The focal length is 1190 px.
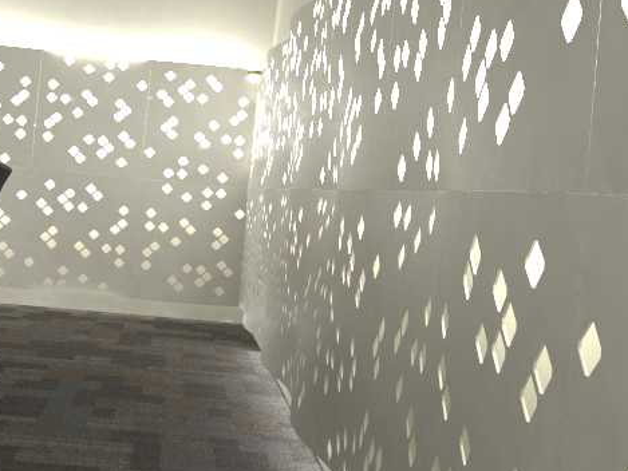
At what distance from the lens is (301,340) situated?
337cm

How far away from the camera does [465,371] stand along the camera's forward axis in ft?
5.11

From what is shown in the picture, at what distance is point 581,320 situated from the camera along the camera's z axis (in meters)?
1.17

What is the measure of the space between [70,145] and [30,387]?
2.55 meters

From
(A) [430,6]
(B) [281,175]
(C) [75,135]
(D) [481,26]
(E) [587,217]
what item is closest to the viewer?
(E) [587,217]

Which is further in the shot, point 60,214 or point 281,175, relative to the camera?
point 60,214

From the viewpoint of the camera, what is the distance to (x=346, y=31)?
3.02 metres

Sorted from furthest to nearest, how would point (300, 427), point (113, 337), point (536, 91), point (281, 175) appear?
point (113, 337)
point (281, 175)
point (300, 427)
point (536, 91)

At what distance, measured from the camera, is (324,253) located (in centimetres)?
317

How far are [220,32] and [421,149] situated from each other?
4683 mm

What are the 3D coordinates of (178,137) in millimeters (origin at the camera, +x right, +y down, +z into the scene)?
(-740, -538, 6447)

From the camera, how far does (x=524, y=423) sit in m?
1.30

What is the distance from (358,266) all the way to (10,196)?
4.25m

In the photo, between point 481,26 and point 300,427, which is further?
point 300,427

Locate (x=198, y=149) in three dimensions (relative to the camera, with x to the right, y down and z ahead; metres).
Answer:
(-0.63, -0.47, 6.47)

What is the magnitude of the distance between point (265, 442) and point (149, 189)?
3103mm

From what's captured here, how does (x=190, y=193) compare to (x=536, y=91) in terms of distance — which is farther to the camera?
(x=190, y=193)

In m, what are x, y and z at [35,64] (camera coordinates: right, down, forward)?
(-1.51, -0.93, 6.33)

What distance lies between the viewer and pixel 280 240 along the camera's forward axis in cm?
446

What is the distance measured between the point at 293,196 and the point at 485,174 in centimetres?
234

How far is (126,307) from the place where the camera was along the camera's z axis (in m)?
6.59

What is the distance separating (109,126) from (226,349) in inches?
62.7

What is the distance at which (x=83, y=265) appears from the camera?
6424 millimetres
